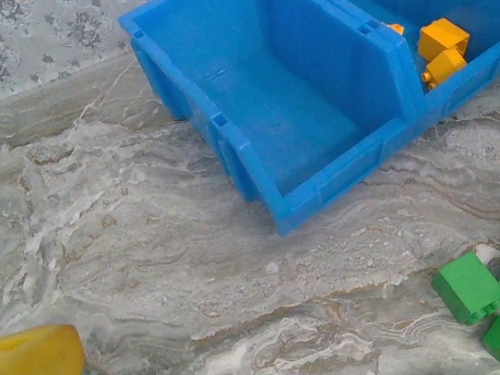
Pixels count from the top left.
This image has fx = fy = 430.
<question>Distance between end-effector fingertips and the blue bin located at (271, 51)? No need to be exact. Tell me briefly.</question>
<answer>Close to 45 centimetres.</answer>
